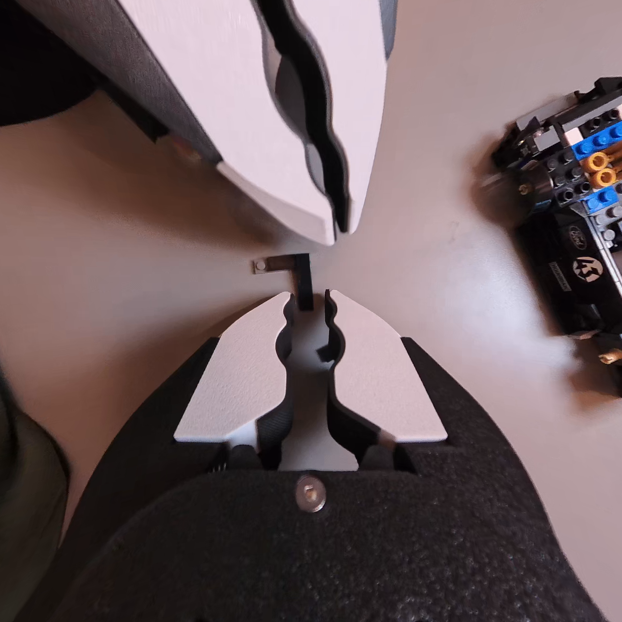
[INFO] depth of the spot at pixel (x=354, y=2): 0.069 m.
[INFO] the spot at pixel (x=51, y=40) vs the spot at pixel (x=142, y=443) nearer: The spot at pixel (x=142, y=443).
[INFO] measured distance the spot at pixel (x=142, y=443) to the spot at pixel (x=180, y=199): 0.138 m.
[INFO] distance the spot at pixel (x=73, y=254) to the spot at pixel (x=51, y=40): 0.109 m.
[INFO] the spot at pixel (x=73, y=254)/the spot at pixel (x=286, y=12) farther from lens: The spot at pixel (x=73, y=254).
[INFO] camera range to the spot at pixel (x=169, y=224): 0.153 m.
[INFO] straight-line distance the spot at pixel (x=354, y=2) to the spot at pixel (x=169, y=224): 0.130 m.
